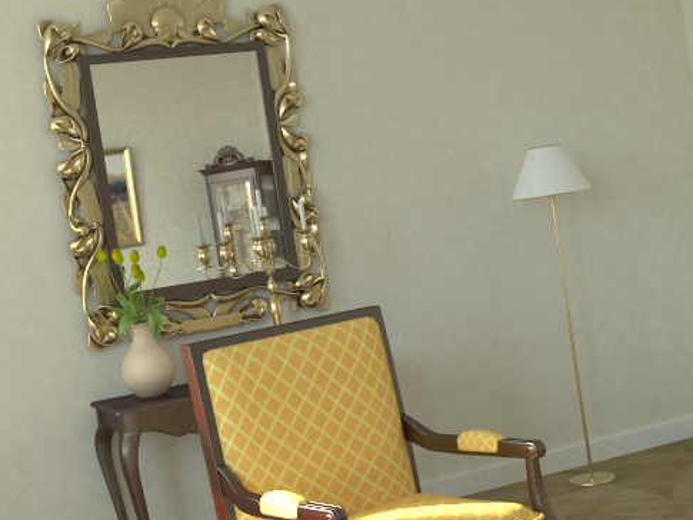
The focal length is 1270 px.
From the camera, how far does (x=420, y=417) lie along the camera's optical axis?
19.1ft

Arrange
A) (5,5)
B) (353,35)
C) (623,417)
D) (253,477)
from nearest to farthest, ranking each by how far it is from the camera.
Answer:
1. (253,477)
2. (5,5)
3. (353,35)
4. (623,417)

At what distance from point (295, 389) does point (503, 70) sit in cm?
304

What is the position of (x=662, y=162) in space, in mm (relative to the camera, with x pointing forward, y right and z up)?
(6404, 1604, 497)

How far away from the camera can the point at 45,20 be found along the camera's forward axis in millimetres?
5192

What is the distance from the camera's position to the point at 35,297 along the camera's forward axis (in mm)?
5166

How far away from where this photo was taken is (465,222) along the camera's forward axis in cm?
595

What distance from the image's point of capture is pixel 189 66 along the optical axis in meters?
5.40

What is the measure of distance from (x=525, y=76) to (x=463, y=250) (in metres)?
0.91

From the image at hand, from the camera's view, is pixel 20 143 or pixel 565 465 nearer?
pixel 20 143

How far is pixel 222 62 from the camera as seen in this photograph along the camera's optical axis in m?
5.46

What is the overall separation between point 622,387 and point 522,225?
98 cm

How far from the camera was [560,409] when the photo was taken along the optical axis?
6.12 metres

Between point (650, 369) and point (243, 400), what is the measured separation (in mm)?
3507

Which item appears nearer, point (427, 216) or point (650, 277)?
point (427, 216)

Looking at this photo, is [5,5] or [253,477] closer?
[253,477]

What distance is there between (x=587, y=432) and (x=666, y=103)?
1.72 metres

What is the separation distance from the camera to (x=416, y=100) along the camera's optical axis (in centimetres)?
587

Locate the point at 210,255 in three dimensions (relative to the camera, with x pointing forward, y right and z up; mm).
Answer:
(5410, -577, 21)

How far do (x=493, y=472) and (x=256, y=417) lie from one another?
2.82 metres

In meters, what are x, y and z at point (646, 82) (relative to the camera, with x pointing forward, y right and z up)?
(6.38, 1.52, 0.90)

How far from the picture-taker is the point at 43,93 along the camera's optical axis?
17.1ft

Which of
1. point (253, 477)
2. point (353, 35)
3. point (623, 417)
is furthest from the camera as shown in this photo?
point (623, 417)
